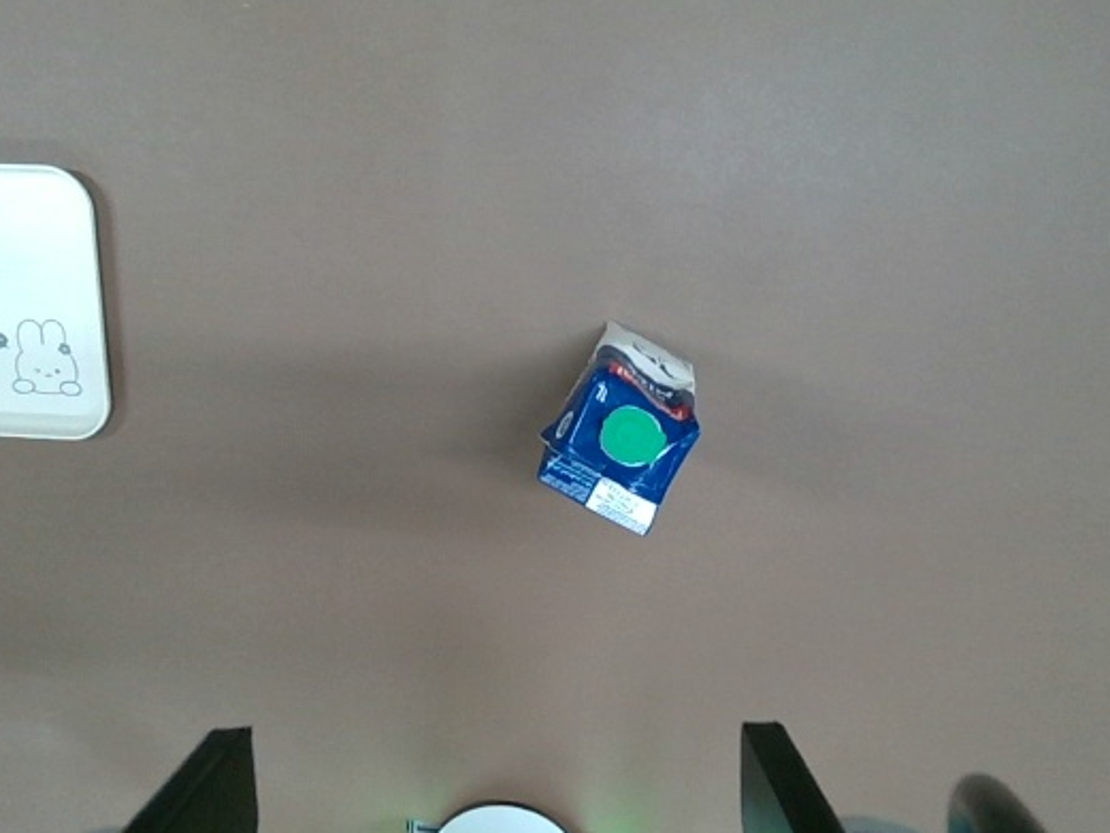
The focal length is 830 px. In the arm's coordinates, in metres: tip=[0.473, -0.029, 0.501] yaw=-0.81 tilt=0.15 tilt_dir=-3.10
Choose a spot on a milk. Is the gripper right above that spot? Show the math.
Milk: pixel (618, 454)
Spot straight below the gripper: (580, 419)
Offset right in the image ~ 0.022 m
Offset up in the image ~ -0.018 m
Image right, in the arm's axes = (cos(yaw), sin(yaw)) = (cos(-0.81), sin(-0.81)) = (0.689, -0.724)
Image up, in the arm's axes = (-sin(yaw), cos(yaw)) = (0.724, 0.689)
Move = offset right * image right + offset up * image up = 0.022 * (0.689, -0.724) + (-0.018) * (0.724, 0.689) = (0.002, -0.028) m
Target = tip + move = (0.473, -0.029) + (0.002, -0.028) = (0.475, -0.057) m
Length of the move = sqrt(0.002**2 + (-0.028)**2) = 0.028 m
Lined up (within 0.02 m)? 0.028 >= 0.02, so no
